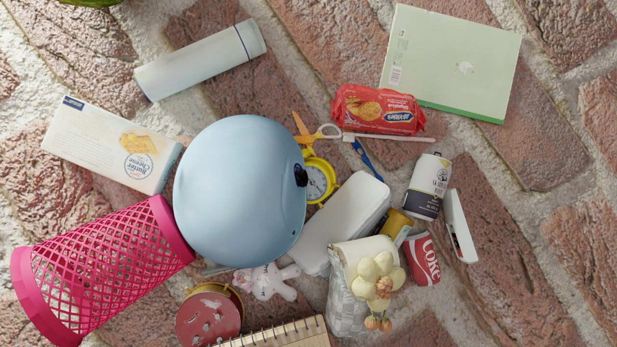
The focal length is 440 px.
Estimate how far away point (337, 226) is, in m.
0.762
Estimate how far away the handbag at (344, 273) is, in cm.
71.6
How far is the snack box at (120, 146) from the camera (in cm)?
77.4
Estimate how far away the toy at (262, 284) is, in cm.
79.4
